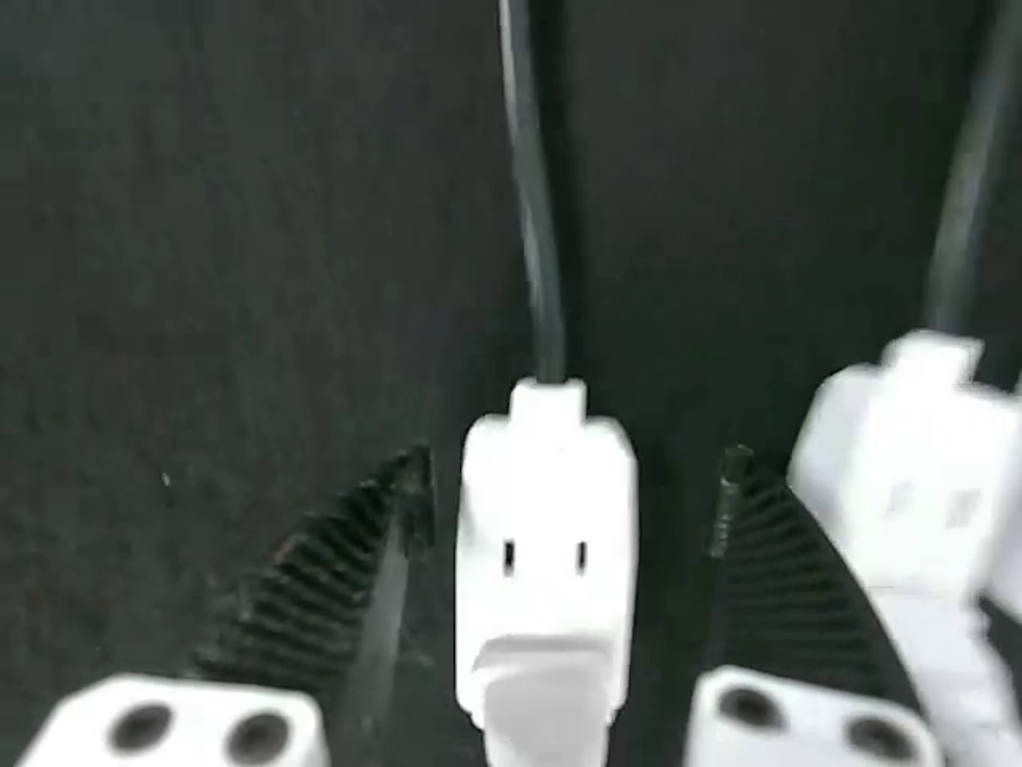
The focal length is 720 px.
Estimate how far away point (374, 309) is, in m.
0.124
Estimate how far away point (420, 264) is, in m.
0.122
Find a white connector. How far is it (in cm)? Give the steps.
Location: (548, 523)
Edges: (457, 572), (634, 575)
Span in pixels = √((634 - 457)² + (575 - 572)²) = 177 px
Physical span ≈ 2.8 cm
Distance = focal length × physical span / span in pixels = 720 × 2.8 / 177 = 11.4 cm
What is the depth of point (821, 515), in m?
0.127
